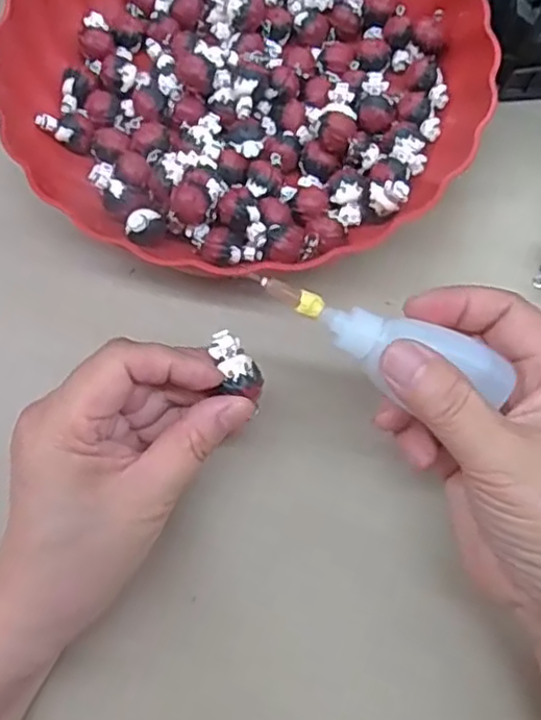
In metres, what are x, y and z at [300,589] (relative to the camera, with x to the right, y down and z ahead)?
(0.013, 0.100, 0.291)

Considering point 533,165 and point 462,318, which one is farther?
point 533,165

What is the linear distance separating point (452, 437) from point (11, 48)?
0.29 meters

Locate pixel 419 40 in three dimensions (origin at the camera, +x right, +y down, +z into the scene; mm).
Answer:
(80, -172, 364)

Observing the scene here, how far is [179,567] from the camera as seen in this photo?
0.29 meters

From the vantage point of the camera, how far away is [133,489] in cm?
24.6

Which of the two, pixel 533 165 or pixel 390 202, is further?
pixel 533 165

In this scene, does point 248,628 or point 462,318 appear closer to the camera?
point 462,318

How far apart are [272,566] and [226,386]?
0.287 feet

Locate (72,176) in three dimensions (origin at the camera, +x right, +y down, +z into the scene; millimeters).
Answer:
(-103, -95, 353)

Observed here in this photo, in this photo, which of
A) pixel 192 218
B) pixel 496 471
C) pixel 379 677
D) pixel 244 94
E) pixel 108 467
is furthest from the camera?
pixel 244 94

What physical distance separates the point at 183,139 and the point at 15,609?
24.1 cm

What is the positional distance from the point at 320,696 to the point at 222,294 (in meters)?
0.19

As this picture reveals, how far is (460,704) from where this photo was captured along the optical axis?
0.899 feet

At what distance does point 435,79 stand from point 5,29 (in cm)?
22.4

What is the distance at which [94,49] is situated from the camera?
37.7cm

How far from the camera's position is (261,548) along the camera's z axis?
0.968ft

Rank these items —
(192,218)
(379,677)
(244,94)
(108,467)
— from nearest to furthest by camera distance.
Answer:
(108,467) → (379,677) → (192,218) → (244,94)

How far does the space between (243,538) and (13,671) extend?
103 mm

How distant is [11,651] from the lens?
248mm

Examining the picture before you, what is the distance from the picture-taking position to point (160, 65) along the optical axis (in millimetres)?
371

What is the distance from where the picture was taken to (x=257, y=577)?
292 millimetres

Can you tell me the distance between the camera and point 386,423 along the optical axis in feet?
0.83
